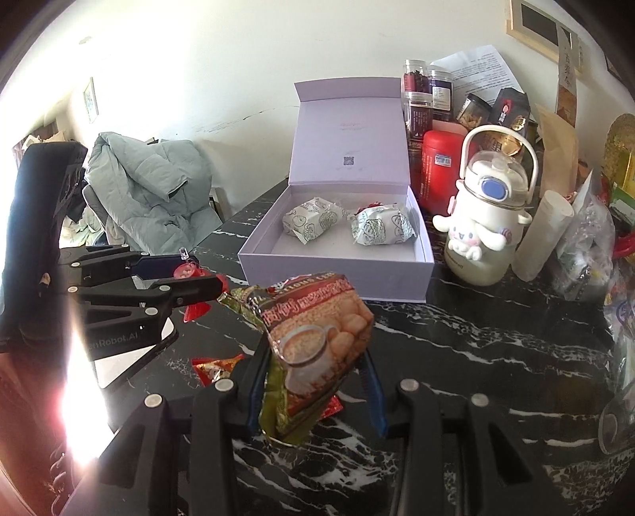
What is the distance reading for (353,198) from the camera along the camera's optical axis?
429 mm

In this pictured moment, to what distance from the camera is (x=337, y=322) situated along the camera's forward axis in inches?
3.67

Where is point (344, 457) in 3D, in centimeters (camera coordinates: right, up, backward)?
(2.3, -14.8, -15.6)

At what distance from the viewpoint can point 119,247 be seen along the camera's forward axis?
0.519 ft

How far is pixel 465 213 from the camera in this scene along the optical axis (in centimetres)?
23.1

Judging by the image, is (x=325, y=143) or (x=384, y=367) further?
(x=325, y=143)

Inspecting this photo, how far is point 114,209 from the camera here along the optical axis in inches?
22.48

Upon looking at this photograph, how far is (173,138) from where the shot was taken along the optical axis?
0.867 m

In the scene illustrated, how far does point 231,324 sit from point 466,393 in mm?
267

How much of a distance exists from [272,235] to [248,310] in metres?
0.276

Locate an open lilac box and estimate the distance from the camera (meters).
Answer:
(387, 276), 0.256 meters

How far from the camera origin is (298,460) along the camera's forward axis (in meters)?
0.158

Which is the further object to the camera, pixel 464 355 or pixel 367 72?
pixel 367 72

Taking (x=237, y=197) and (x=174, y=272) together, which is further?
(x=237, y=197)

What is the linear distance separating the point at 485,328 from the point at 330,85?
0.521 meters

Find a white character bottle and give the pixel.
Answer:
(484, 222)

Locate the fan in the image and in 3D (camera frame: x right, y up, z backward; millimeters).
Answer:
(191,274), at (-88, 0, -157)

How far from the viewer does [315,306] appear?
0.096 metres

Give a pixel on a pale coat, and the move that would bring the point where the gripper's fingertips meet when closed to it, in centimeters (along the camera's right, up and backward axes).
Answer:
(147, 199), offset (-60.3, 30.8, -56.3)

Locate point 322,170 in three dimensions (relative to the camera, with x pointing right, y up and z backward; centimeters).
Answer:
(1.3, 19.4, -42.3)

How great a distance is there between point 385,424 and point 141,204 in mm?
926
